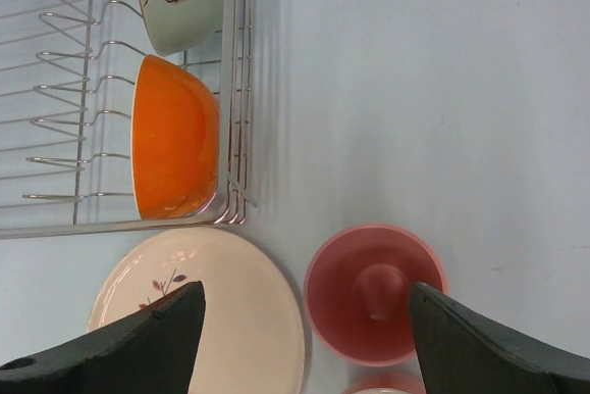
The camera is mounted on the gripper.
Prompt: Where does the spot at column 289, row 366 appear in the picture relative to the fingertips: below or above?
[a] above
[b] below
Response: [b] below

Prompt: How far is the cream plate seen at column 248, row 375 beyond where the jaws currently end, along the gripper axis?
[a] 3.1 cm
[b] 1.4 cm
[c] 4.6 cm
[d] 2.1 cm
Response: [c] 4.6 cm

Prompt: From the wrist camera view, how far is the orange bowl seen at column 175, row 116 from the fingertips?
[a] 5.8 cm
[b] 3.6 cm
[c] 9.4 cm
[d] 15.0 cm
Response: [d] 15.0 cm

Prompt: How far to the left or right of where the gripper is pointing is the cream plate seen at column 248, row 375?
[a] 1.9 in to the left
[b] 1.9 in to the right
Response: [a] 1.9 in to the left

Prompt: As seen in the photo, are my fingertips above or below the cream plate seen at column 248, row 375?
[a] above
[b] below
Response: [a] above

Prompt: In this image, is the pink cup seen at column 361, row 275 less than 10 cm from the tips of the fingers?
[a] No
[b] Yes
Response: [a] No

